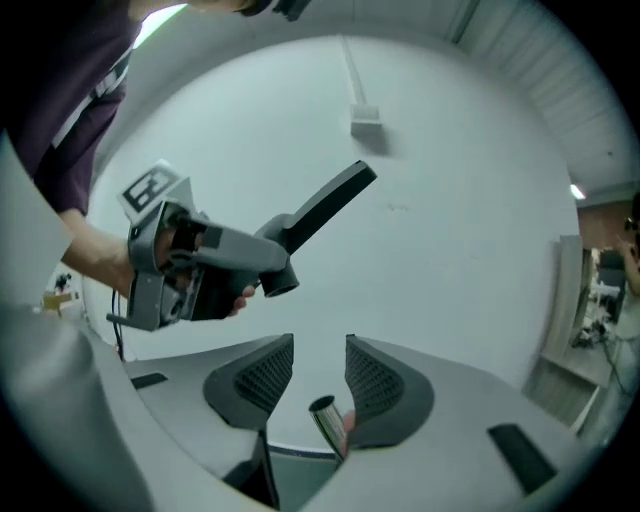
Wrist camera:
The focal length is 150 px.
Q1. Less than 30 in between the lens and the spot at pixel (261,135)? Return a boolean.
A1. True

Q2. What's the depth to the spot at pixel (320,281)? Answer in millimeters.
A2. 367 mm.

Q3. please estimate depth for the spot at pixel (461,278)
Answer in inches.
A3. 13.0 in.

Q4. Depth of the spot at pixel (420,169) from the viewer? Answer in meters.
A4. 0.335 m.

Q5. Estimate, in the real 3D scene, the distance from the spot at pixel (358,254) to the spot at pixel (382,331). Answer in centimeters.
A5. 21.3 cm.

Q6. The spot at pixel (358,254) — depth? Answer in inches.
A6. 14.1 in.

